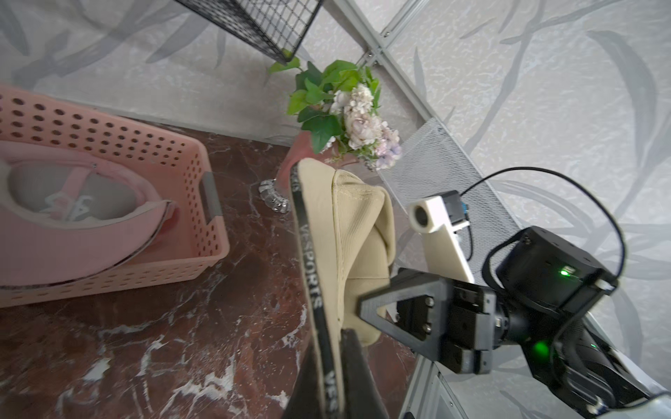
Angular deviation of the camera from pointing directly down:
61 deg
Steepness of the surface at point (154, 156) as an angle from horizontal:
85 deg
